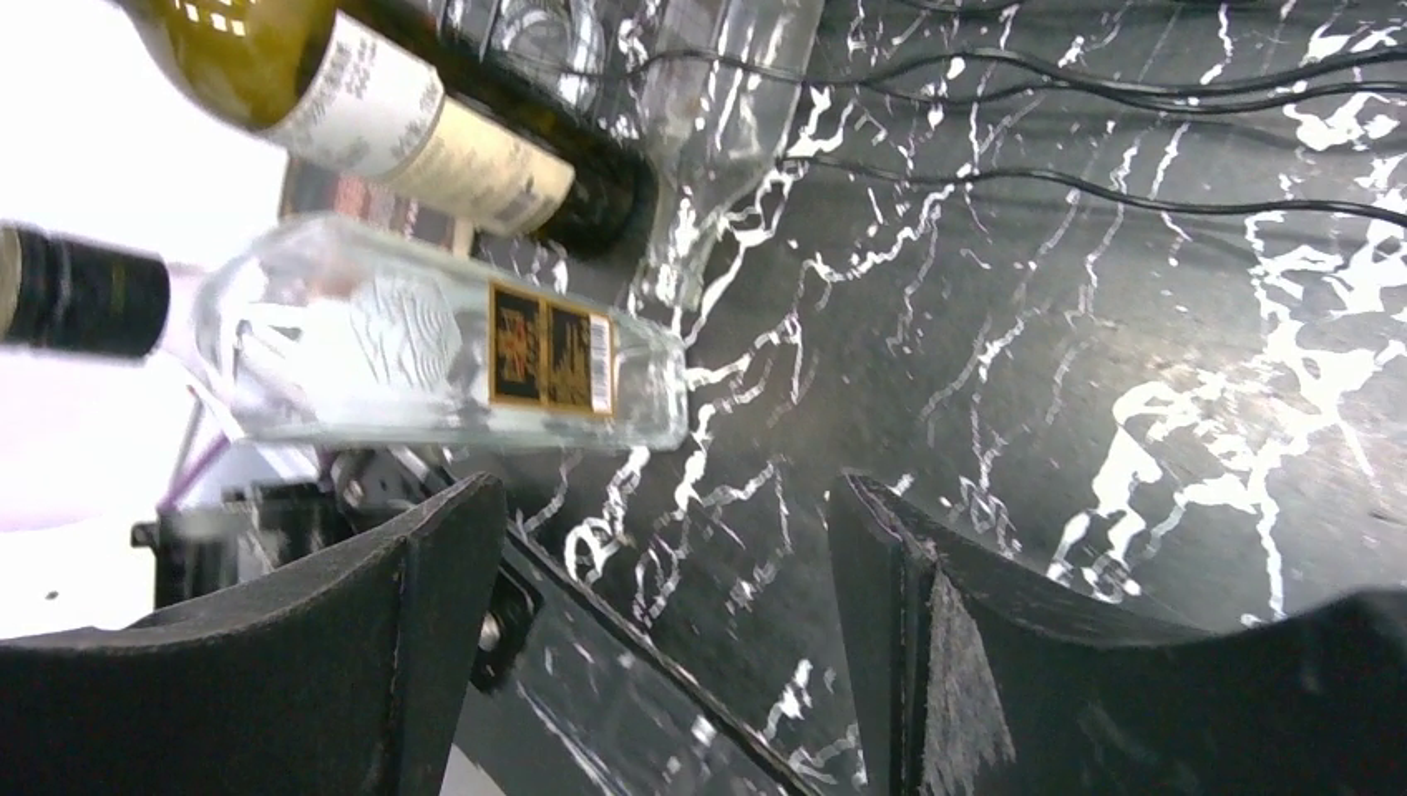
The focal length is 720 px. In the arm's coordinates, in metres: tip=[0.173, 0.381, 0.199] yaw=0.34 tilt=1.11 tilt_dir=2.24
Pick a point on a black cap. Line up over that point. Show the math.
Black cap: pixel (85, 291)
Spot straight below the gripper: (916, 497)
Error right in the picture ~ -0.118 m
Error up in the picture ~ 0.046 m
Picture right, in the arm's axes = (cos(yaw), sin(yaw)) = (cos(0.34), sin(0.34)) = (0.943, 0.333)
Picture up, in the arm's axes = (-sin(yaw), cos(yaw)) = (-0.333, 0.943)
Move = error right * picture right + error up * picture up = -0.118 * (0.943, 0.333) + 0.046 * (-0.333, 0.943) = (-0.127, 0.004) m
New position = tip + move = (0.173, 0.381) + (-0.127, 0.004) = (0.046, 0.385) m
Length of the move = sqrt((-0.127)**2 + 0.004**2) = 0.127 m
Lined up already (within 0.02 m)? 0.127 >= 0.02, so no
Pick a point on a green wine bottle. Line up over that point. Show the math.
Green wine bottle: pixel (329, 75)
Spot straight below the gripper: (916, 497)
Error right in the picture ~ -0.141 m
Error up in the picture ~ 0.143 m
Picture right, in the arm's axes = (cos(yaw), sin(yaw)) = (cos(0.34), sin(0.34)) = (0.943, 0.333)
Picture up, in the arm's axes = (-sin(yaw), cos(yaw)) = (-0.333, 0.943)
Move = error right * picture right + error up * picture up = -0.141 * (0.943, 0.333) + 0.143 * (-0.333, 0.943) = (-0.181, 0.088) m
New position = tip + move = (0.173, 0.381) + (-0.181, 0.088) = (-0.008, 0.469) m
Length of the move = sqrt((-0.181)**2 + 0.088**2) = 0.201 m
Lined up already (within 0.02 m)? 0.201 >= 0.02, so no
